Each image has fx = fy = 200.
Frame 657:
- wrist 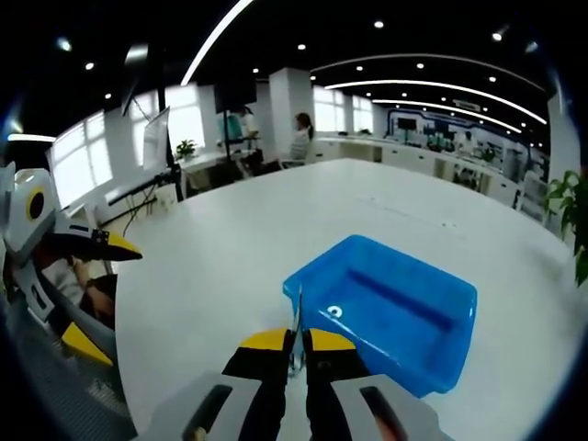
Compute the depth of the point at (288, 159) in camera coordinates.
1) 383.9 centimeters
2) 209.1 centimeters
2) 209.1 centimeters

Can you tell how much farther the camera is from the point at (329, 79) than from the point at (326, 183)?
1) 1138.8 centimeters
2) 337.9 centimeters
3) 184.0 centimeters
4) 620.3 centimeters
2) 337.9 centimeters

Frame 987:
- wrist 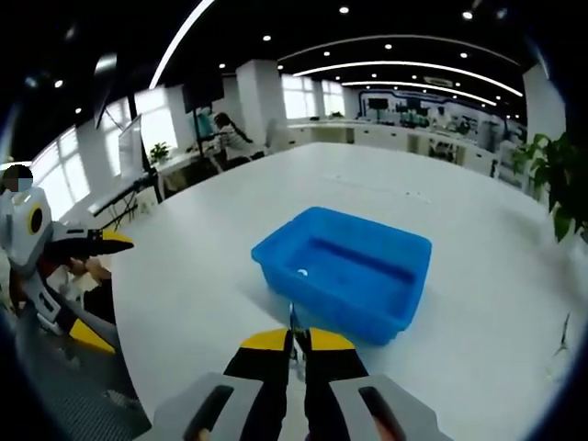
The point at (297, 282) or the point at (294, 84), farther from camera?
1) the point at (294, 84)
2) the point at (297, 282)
1) the point at (294, 84)

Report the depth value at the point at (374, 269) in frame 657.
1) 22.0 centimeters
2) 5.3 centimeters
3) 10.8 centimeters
1) 22.0 centimeters

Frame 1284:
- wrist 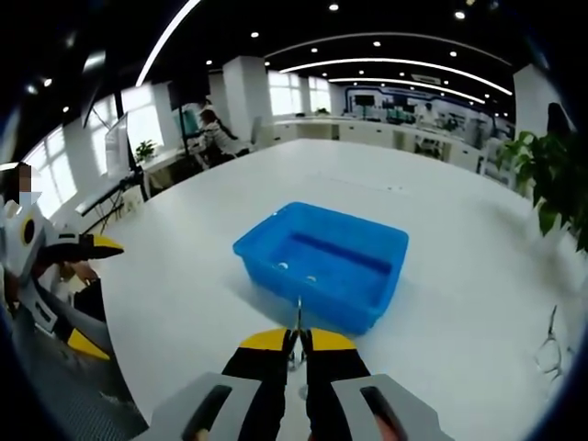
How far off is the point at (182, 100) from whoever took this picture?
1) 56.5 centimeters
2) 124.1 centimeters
2) 124.1 centimeters

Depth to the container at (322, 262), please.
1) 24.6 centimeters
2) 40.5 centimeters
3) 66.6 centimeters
1) 24.6 centimeters

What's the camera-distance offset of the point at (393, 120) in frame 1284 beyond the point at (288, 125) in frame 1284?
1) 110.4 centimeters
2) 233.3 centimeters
1) 110.4 centimeters

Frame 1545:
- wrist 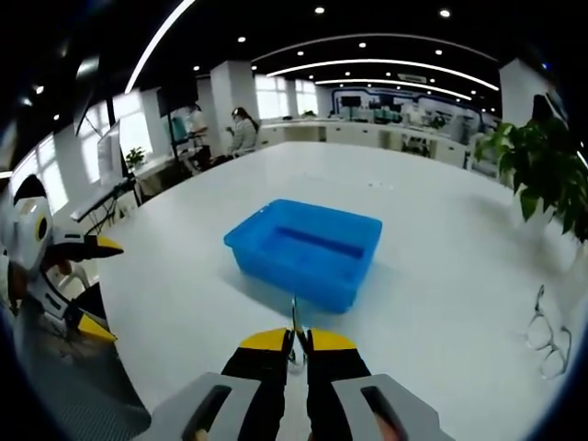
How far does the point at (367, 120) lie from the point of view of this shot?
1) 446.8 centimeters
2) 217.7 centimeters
1) 446.8 centimeters

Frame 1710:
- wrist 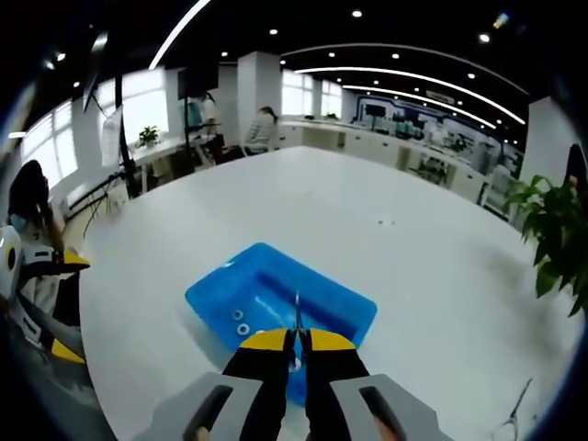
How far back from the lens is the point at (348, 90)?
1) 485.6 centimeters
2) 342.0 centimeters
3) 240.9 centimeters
1) 485.6 centimeters

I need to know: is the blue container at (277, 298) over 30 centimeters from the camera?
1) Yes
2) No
2) No

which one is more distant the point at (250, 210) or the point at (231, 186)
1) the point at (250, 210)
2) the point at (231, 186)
2) the point at (231, 186)

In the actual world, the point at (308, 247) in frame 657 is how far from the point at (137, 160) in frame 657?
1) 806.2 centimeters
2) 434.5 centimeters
2) 434.5 centimeters

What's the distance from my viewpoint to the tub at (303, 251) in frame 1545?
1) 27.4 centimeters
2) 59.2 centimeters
1) 27.4 centimeters

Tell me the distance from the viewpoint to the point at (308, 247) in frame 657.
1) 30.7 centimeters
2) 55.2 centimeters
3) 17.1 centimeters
1) 30.7 centimeters

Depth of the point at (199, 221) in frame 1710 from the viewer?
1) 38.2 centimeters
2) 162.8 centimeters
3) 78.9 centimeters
1) 38.2 centimeters

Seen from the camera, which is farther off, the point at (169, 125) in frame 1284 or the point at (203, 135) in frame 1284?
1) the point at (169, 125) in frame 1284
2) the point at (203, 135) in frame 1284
1) the point at (169, 125) in frame 1284

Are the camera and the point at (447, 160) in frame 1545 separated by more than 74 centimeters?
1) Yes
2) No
1) Yes

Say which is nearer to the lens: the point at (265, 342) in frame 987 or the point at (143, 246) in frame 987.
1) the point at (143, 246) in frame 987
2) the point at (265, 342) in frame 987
2) the point at (265, 342) in frame 987

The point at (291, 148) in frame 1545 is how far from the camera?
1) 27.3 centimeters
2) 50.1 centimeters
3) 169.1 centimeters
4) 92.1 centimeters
4) 92.1 centimeters

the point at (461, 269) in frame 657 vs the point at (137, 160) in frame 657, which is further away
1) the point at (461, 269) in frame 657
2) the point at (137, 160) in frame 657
2) the point at (137, 160) in frame 657

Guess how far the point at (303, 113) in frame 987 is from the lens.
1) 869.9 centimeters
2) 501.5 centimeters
2) 501.5 centimeters

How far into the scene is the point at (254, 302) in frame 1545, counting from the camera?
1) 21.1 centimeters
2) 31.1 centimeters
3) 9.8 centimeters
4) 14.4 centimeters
1) 21.1 centimeters

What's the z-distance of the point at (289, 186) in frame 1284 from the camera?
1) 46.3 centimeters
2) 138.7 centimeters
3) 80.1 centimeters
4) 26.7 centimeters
1) 46.3 centimeters

